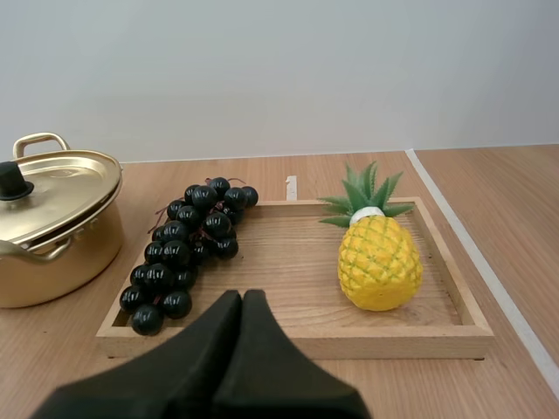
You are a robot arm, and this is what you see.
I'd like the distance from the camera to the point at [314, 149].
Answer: ~47.7 cm.
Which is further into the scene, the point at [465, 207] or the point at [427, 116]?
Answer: The point at [427, 116].
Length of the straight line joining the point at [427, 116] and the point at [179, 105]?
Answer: ~32.7 cm.
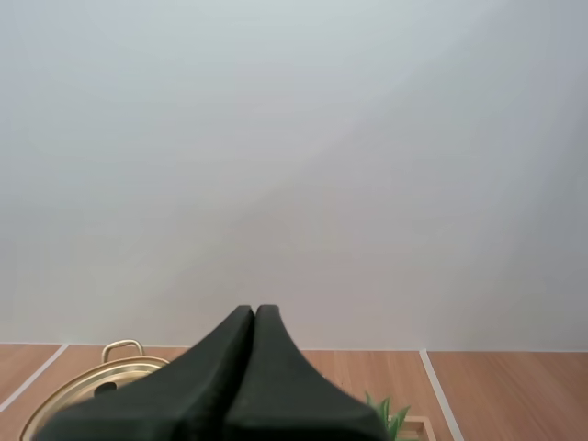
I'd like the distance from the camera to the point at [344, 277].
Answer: ~54.0 cm.
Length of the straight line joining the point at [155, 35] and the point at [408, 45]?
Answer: ~31.1 cm.
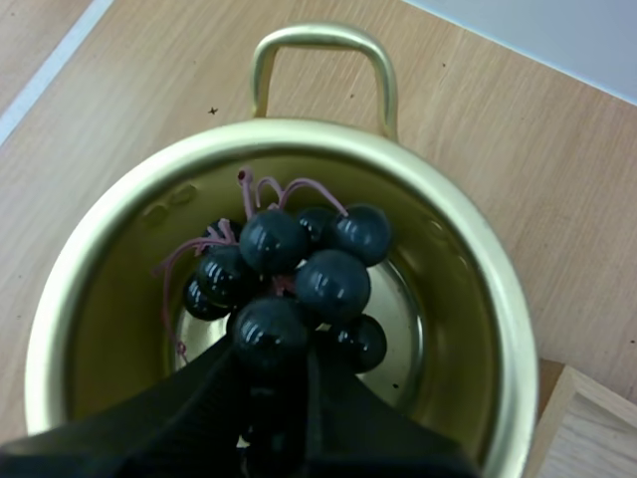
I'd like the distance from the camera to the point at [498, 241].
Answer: ~12.6 cm.
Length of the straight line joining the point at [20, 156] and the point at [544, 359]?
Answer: ~30.3 cm.
